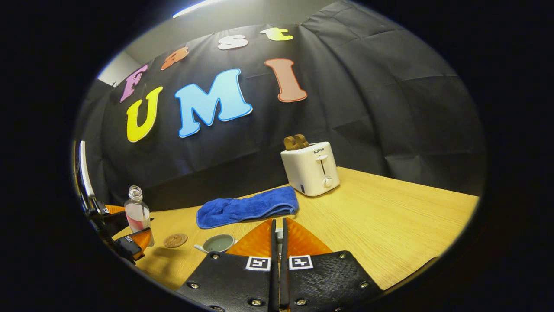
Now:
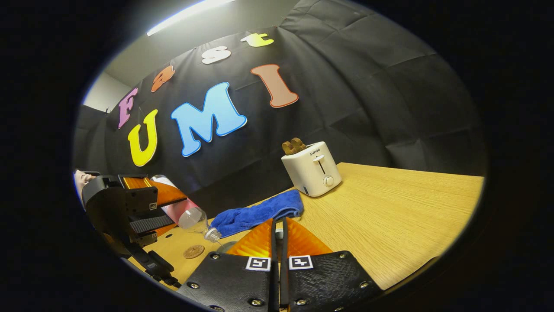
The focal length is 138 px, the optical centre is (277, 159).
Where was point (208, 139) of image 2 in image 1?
[209, 123]
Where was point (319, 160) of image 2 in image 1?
[322, 159]
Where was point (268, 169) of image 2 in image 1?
[264, 162]
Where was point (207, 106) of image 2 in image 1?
[214, 90]
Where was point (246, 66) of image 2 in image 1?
[261, 57]
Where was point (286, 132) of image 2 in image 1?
[289, 128]
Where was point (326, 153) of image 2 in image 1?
[330, 154]
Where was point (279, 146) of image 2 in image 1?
[280, 140]
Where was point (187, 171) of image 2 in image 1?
[180, 153]
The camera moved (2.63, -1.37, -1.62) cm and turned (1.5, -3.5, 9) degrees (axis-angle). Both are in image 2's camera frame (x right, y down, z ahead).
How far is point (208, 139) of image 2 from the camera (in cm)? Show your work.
In image 1: (209, 123)
Lens distortion: too large to triangulate
Depth by eye ~ 59.9 cm
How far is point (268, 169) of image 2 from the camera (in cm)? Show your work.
In image 1: (264, 162)
Lens distortion: small
With the camera's turn undone = (264, 162) rotated by (-1.5, 3.5, -9) degrees = (273, 167)
Disparity in x = 273 - 268 = 5 px, too small to triangulate
Depth by eye ~ 64.3 cm
